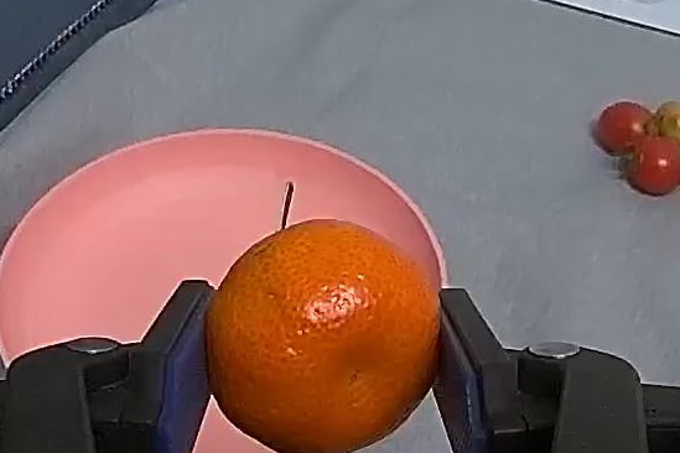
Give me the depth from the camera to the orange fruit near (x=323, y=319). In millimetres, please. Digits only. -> 121
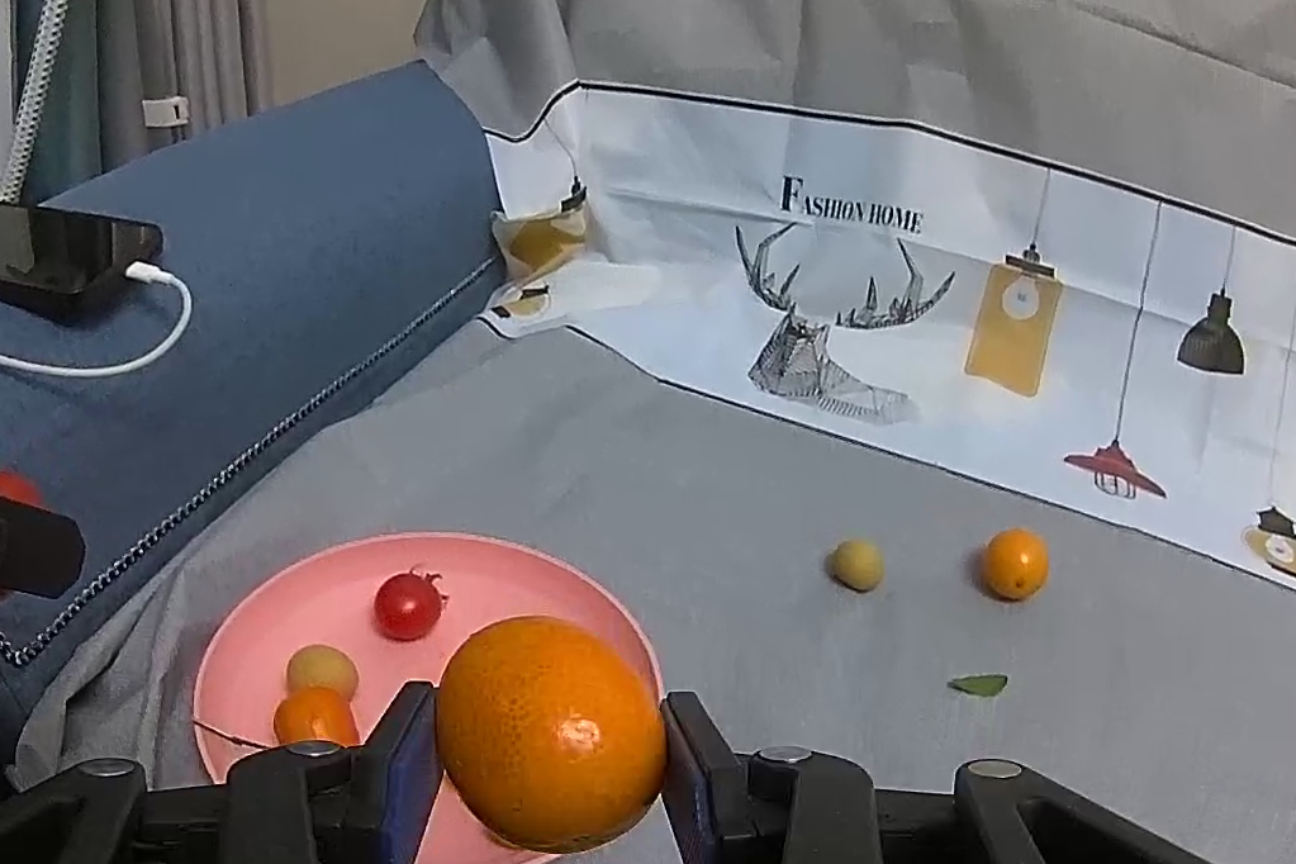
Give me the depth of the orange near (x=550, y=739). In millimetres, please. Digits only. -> 123
